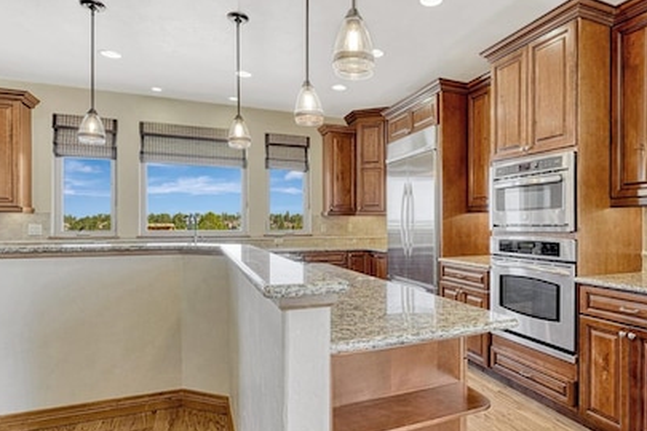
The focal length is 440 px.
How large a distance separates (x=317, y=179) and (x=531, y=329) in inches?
144

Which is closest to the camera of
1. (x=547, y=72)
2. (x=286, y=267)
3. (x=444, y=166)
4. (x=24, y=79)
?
(x=286, y=267)

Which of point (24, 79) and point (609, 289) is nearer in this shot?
point (609, 289)

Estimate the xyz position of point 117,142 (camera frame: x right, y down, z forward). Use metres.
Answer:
(-2.20, -0.79, 5.29)

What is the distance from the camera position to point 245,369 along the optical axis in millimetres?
2009

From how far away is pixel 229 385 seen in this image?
293 cm

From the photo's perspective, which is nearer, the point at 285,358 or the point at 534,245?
the point at 285,358

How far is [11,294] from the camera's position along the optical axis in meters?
2.88

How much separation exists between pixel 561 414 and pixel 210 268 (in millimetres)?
2469

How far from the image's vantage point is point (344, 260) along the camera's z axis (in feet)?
17.8

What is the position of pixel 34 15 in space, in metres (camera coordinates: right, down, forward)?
(-1.96, -1.39, 3.44)

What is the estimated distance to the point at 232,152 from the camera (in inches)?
222

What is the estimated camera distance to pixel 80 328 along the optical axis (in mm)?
2973

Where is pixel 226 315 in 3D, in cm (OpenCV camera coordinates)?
(-60, 65, 300)

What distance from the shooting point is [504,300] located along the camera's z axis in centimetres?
308

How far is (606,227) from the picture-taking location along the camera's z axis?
8.38ft

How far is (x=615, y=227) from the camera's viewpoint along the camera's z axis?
259cm

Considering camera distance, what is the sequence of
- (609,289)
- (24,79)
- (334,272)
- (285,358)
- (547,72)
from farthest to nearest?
(24,79)
(547,72)
(609,289)
(334,272)
(285,358)

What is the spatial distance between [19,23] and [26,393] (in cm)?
257

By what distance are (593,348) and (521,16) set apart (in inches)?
87.4

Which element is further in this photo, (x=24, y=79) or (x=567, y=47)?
(x=24, y=79)

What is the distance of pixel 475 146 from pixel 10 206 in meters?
4.52

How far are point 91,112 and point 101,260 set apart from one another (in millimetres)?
1161
